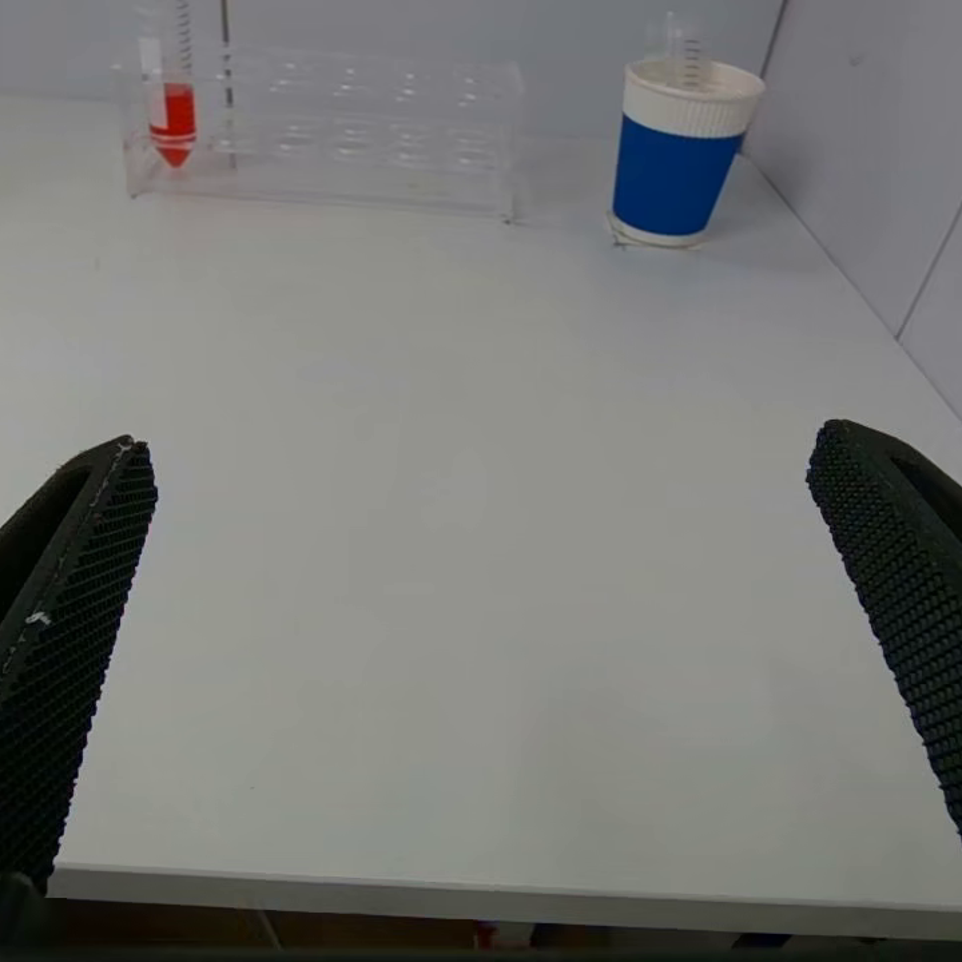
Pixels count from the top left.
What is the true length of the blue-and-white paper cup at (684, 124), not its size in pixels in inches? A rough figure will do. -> 3 inches
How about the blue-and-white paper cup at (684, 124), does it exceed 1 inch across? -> Yes
